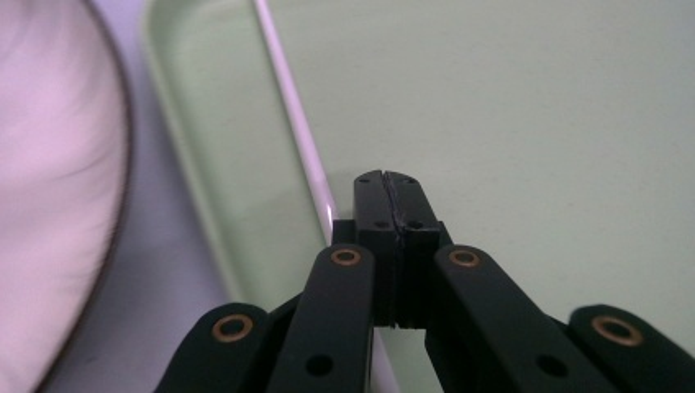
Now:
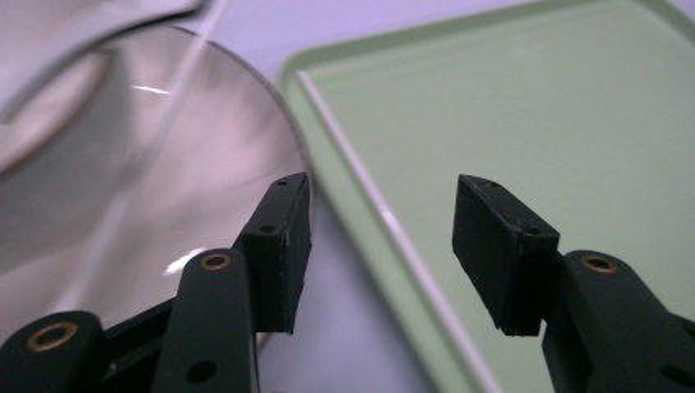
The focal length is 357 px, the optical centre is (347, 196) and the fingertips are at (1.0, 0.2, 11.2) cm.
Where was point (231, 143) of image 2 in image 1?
[56, 113]
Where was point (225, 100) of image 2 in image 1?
[48, 39]
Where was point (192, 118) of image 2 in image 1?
[5, 67]
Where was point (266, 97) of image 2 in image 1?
[92, 32]
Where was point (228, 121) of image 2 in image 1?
[54, 77]
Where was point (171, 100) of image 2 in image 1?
out of view
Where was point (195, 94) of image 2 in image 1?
[9, 27]
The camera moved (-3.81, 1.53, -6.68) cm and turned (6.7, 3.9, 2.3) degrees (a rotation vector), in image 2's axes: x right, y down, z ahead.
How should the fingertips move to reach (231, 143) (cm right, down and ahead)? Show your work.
Match in image 1: (56, 113)
Lens distortion: small
With the camera's turn undone = (56, 113) rotated by (-6.7, -3.9, -2.3) degrees = (17, 165)
Disparity in x = 17 - 231 = -214 px
Pixels from centre = 17 - 347 = -330 px
Depth = (focal length * move right - pixels from centre * move ahead) / disparity = (357 * (-3.81) - (-330) * (-6.68)) / (-214) = (-1360.17 - 2204.4) / (-214) = -3564.57 / (-214) = 16.7 cm
Right of the camera = (x - centre x) * depth / focal length = (231 - 347) * 16.7 / 357 = -5.4 cm
Down from the camera = (y - centre y) * depth / focal length = (143 - 196) * 16.7 / 357 = -2.5 cm
From the fingertips = (right, down, depth) - fingertips = (-5.4, -2.5, 16.7) - (1.0, 0.2, 11.2) = (-6.4, -2.7, 5.5) cm
Between the fingers? no
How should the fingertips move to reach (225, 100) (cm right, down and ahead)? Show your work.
Match in image 1: (48, 39)
Lens distortion: small
With the camera's turn undone = (48, 39) rotated by (-6.7, -3.9, -2.3) degrees = (13, 91)
Disparity in x = 13 - 225 = -212 px
Pixels from centre = 13 - 347 = -334 px
Depth = (focal length * move right - pixels from centre * move ahead) / disparity = (357 * (-3.81) - (-334) * (-6.68)) / (-212) = (-1360.17 - 2231.12) / (-212) = -3591.29 / (-212) = 16.9 cm
Right of the camera = (x - centre x) * depth / focal length = (225 - 347) * 16.9 / 357 = -5.8 cm
Down from the camera = (y - centre y) * depth / focal length = (100 - 196) * 16.9 / 357 = -4.5 cm
From the fingertips = (right, down, depth) - fingertips = (-5.8, -4.5, 16.9) - (1.0, 0.2, 11.2) = (-6.8, -4.7, 5.7) cm
Between the fingers? no
